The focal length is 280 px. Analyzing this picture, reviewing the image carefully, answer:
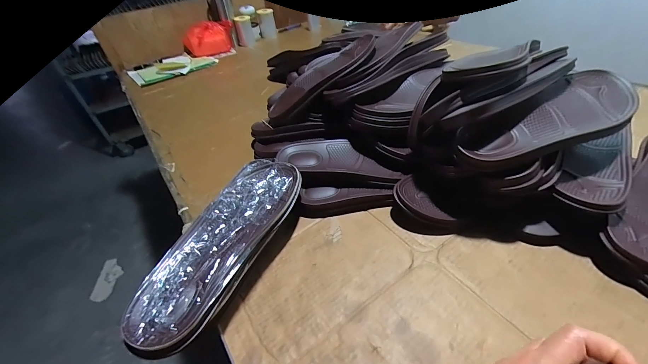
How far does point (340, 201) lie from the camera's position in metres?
0.447

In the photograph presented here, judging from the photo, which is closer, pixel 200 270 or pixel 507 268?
pixel 200 270

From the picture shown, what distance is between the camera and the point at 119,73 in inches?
41.15

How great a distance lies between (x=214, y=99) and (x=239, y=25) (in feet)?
1.636

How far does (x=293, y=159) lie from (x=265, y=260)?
0.177 metres

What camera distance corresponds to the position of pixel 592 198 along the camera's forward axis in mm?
343

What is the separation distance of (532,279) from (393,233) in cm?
16.9

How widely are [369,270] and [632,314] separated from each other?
280 mm

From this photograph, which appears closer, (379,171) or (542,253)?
(542,253)

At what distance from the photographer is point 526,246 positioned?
37.3 cm

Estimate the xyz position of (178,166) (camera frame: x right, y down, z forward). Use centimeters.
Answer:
(-28.9, -3.1, 56.0)

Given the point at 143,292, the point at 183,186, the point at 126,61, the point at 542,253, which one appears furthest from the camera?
the point at 126,61

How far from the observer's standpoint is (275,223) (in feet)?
1.211

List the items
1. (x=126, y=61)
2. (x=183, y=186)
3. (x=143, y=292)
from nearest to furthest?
(x=143, y=292) → (x=183, y=186) → (x=126, y=61)

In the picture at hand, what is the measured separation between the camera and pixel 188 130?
672mm

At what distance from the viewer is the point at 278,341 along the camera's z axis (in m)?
0.316

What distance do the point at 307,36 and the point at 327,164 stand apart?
3.375 feet

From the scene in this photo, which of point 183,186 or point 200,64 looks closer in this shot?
point 183,186

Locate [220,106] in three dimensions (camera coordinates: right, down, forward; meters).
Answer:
(-0.284, -0.208, 0.777)

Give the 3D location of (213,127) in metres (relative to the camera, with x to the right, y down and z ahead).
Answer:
(-0.265, -0.132, 0.677)

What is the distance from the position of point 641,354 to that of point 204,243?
461 mm

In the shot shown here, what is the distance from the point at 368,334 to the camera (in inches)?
12.17

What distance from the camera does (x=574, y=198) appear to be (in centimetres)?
34.4
